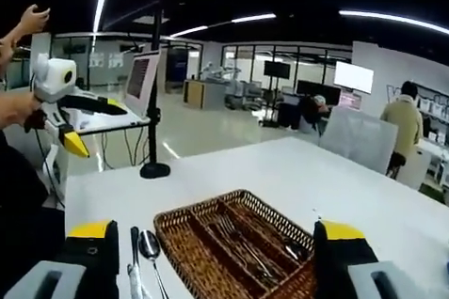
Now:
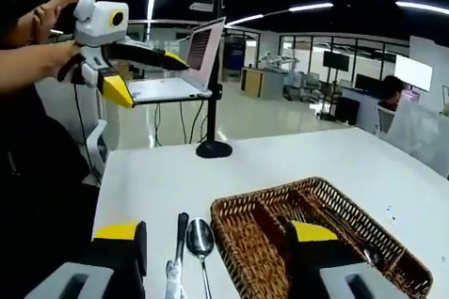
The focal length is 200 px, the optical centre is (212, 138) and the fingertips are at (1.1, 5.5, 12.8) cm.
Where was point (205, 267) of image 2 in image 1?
[155, 266]
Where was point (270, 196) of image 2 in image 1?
[201, 208]
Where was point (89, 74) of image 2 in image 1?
[52, 130]
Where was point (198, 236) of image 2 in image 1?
[147, 243]
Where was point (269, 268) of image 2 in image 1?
[205, 264]
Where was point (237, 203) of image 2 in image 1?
[175, 216]
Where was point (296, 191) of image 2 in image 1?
[223, 202]
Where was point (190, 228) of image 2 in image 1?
[140, 238]
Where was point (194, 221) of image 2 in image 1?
[143, 232]
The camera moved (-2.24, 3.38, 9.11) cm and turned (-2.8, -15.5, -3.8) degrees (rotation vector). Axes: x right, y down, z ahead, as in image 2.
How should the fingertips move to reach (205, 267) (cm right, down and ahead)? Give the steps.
Same point in image 1: (155, 266)
Lens distortion: too large to triangulate
Estimated depth ≈ 23.8 cm
Right of the camera ≈ -1.0 cm
Down from the camera ≈ 18.1 cm
From the fingertips = (right, down, depth) − fingertips = (-1.0, 18.1, 23.8) − (1.1, 5.5, 12.8) = (-2.1, 12.6, 11.0) cm
Between the fingers? no
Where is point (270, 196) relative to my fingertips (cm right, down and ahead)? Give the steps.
Same point in image 1: (201, 208)
Lens distortion: too large to triangulate
Estimated depth ≈ 34.4 cm
Right of the camera ≈ 10.7 cm
Down from the camera ≈ 10.5 cm
From the fingertips = (right, down, depth) − fingertips = (10.7, 10.5, 34.4) − (1.1, 5.5, 12.8) = (9.6, 5.0, 21.6) cm
Between the fingers? no
